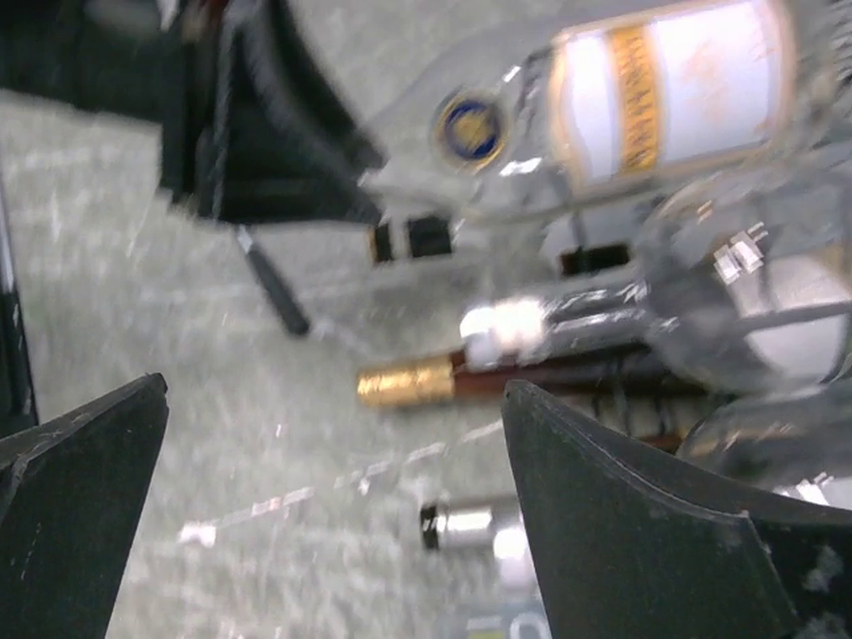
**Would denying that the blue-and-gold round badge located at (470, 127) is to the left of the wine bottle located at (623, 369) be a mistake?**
Yes

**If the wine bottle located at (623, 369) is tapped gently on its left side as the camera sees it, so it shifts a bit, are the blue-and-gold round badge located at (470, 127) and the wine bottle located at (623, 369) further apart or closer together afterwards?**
Further apart

